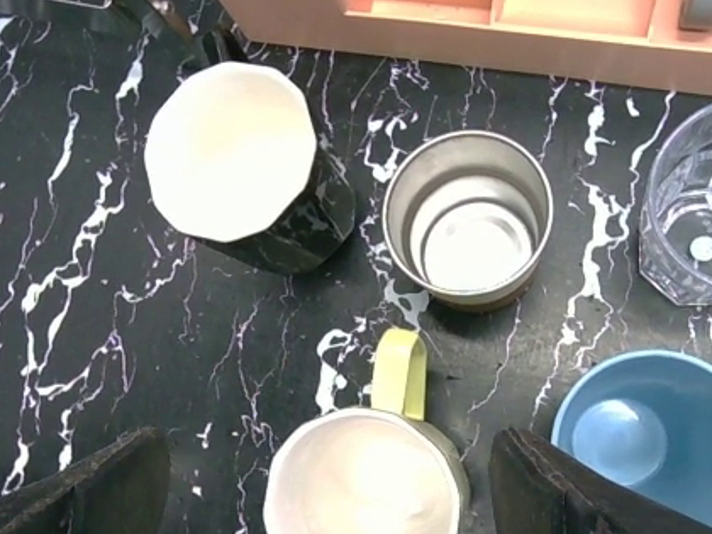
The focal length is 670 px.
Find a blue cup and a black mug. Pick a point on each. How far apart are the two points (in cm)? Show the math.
Blue cup: at (660, 422), depth ≈ 34.8 cm
Black mug: at (241, 173), depth ≈ 30.2 cm
Offset in the image plane ≈ 24.1 cm
Depth offset = 34.8 − 30.2 = 4.6 cm
Total distance = √(offset in the image plane² + depth offset²) = √(24.1² + 4.6²) = 24.5 cm
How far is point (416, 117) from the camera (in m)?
0.397
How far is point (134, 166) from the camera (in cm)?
44.0
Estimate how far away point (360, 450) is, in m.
0.292
